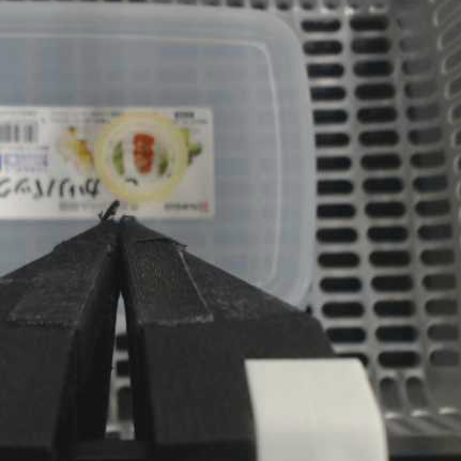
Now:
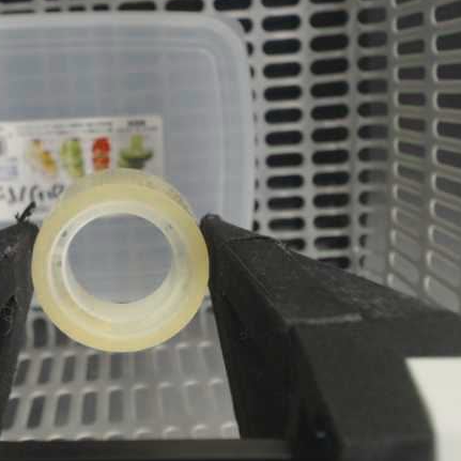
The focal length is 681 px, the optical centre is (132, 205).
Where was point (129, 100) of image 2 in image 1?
[178, 91]
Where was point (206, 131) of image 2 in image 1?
[262, 128]
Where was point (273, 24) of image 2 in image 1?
[315, 73]
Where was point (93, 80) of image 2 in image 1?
[139, 69]
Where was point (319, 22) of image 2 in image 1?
[362, 73]
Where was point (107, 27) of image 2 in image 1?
[157, 17]
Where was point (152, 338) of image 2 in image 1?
out of view
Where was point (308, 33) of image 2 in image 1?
[352, 82]
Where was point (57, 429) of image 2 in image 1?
out of view
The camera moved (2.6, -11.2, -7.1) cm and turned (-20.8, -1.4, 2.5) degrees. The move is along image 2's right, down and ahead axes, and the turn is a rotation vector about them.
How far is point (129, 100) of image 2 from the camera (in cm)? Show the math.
Same point in image 1: (178, 91)
Lens distortion: small
Without the rotation = (178, 91) rotated by (20.8, 1.4, -2.5) degrees = (191, -196)
Parallax in y = -196 − 100 = -296 px
Pixels from centre = -196 − 205 = -401 px
Depth = (focal length × move down − pixels from centre × move ahead) / parallax = (681 × (-11.2) − (-401) × (-7.1)) / (-296) = (-7627.2 − 2847.1) / (-296) = -10474.3 / (-296) = 35.4 cm
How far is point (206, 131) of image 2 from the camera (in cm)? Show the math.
Same point in image 1: (262, 128)
Lens distortion: small
Without the rotation = (262, 128) rotated by (20.8, 1.4, -2.5) degrees = (286, -154)
Parallax in y = -154 − 131 = -285 px
Pixels from centre = -154 − 205 = -359 px
Depth = (focal length × move down − pixels from centre × move ahead) / parallax = (681 × (-11.2) − (-359) × (-7.1)) / (-285) = (-7627.2 − 2548.9) / (-285) = -10176.1 / (-285) = 35.7 cm
